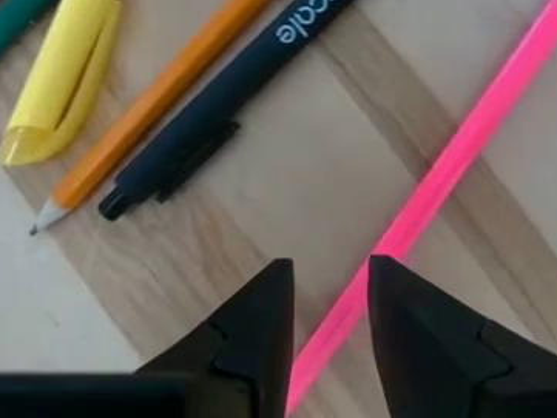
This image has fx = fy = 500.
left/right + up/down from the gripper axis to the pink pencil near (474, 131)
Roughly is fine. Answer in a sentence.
Go 3 cm to the right and 3 cm up.
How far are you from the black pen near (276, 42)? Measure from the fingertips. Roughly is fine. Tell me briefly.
Looks like 6 cm.
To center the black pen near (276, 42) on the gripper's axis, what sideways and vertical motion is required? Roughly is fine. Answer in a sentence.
In the gripper's own frame, pointing the fingers straight at the black pen near (276, 42) calls for a shift of 1 cm to the left and 5 cm up.
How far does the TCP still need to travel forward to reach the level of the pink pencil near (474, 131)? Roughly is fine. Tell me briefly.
About 2 cm along the axis.
